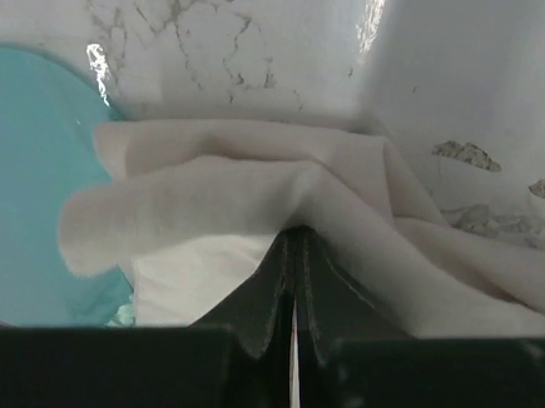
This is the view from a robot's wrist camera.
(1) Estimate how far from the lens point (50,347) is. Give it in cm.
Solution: 3.4 centimetres.
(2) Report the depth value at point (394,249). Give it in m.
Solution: 0.124 metres.
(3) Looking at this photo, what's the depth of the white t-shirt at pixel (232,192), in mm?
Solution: 133 millimetres.
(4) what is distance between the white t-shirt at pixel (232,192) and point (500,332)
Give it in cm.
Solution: 7.8 centimetres.
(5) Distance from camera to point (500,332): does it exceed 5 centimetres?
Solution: Yes.
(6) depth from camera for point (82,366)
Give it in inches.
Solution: 1.3 inches.
